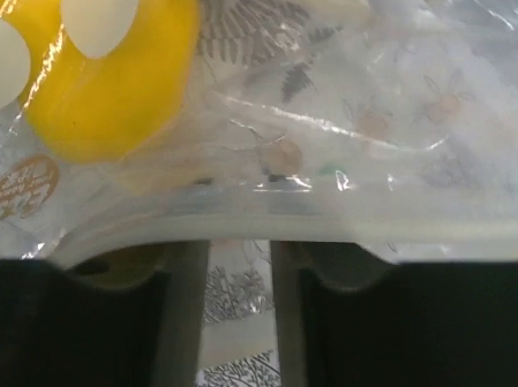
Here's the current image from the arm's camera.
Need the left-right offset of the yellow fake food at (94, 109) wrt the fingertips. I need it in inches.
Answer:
Left: 1.7 in.
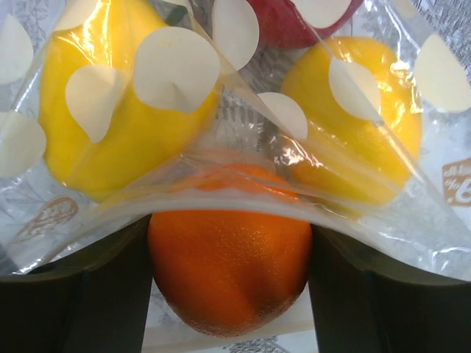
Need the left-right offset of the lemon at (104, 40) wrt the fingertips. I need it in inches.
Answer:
Left: 1.8 in.
